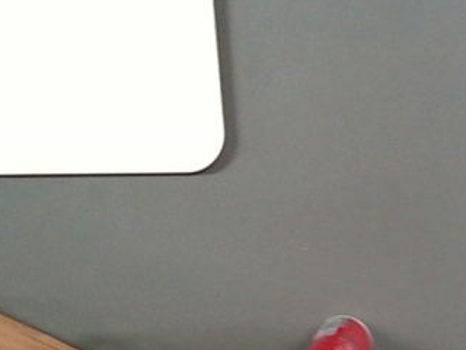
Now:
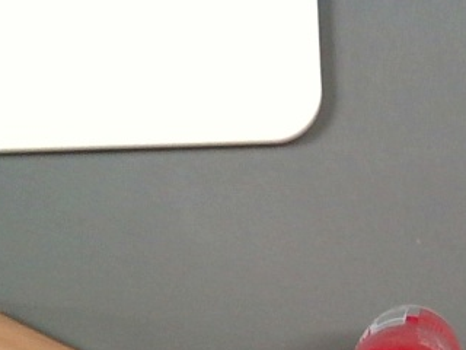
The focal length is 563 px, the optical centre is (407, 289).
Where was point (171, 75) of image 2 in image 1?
[104, 117]
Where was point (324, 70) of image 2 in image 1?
[226, 115]
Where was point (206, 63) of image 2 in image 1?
[132, 109]
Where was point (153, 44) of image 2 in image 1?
[89, 93]
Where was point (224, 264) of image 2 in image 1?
[155, 265]
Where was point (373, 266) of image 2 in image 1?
[271, 267]
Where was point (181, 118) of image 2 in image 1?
[114, 152]
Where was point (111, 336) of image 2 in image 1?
[66, 320]
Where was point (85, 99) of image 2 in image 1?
[36, 135]
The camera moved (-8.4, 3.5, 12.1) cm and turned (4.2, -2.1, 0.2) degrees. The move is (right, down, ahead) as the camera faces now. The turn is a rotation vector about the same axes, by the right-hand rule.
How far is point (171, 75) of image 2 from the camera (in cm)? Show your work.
Same point in image 1: (104, 117)
Lens distortion: small
Corrected for the turn = (104, 117) rotated by (-4.2, 2.1, -0.2) degrees = (135, 165)
Disparity in y = 165 - 75 = 90 px
Pixels from centre = 165 - 289 = -124 px
Depth = (focal length * move down - pixels from centre * move ahead) / disparity = (563 * 3.5 - (-124) * 12.1) / 90 = (1970.5 - (-1500.4)) / 90 = 3470.9 / 90 = 38.6 cm
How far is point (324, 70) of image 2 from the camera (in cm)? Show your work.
Same point in image 1: (226, 115)
Lens distortion: small
Corrected for the turn = (226, 115) rotated by (-4.2, 2.1, -0.2) degrees = (251, 161)
Disparity in y = 161 - 70 = 91 px
Pixels from centre = 161 - 289 = -128 px
Depth = (focal length * move down - pixels from centre * move ahead) / disparity = (563 * 3.5 - (-128) * 12.1) / 91 = (1970.5 - (-1548.8)) / 91 = 3519.3 / 91 = 38.7 cm
